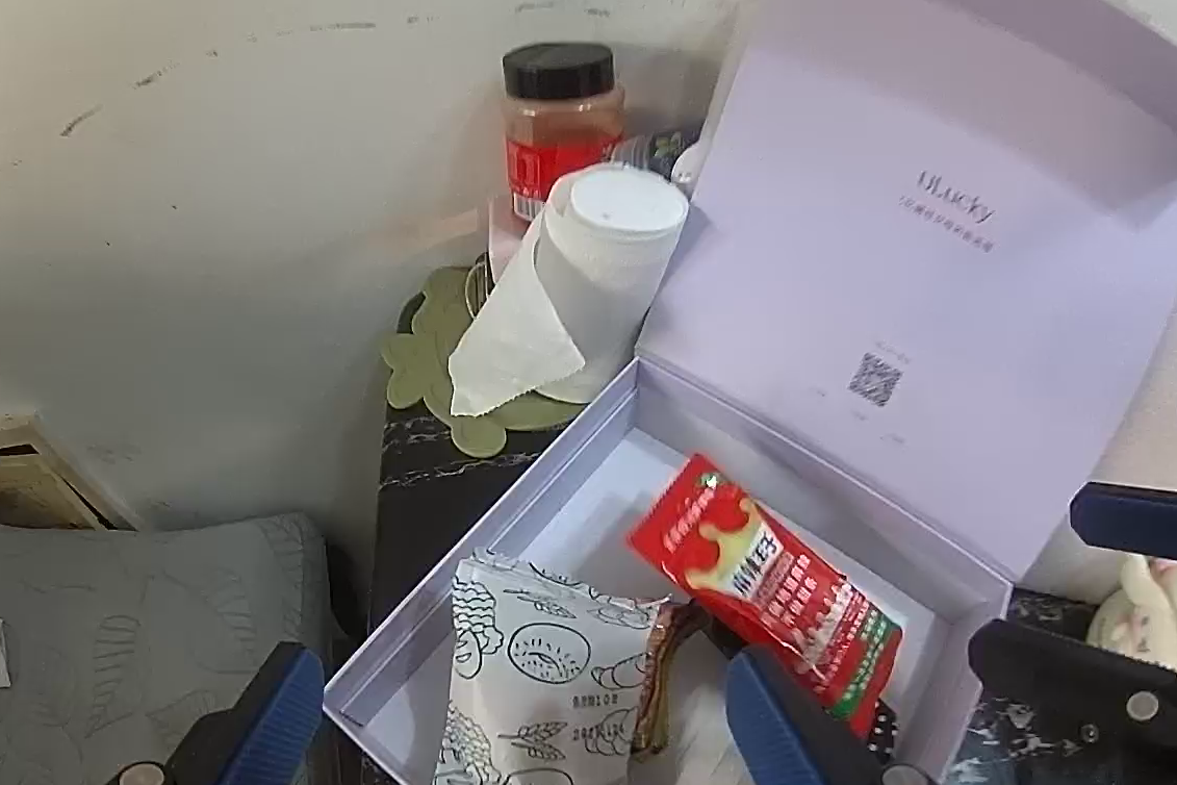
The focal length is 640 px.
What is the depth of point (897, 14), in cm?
19.7
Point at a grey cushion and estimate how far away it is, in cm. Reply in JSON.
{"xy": [131, 632], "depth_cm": 71.3}
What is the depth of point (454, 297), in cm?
48.2
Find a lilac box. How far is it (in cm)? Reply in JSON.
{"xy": [906, 322], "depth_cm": 25.7}
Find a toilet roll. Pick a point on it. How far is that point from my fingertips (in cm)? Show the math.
Where the fingertips would meet: at (528, 645), depth: about 13.1 cm
Toilet roll: at (560, 322), depth: about 32.7 cm
Forward = object depth - fingertip depth = 32.7 - 13.1 = 19.6 cm
Right of the fingertips: about 1.6 cm
Down from the fingertips: about -11.7 cm
Distance = sqrt(forward^2 + right^2 + down^2) = sqrt(19.6^2 + 1.6^2 + (-11.7)^2) = 22.9 cm
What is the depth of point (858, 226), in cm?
25.3
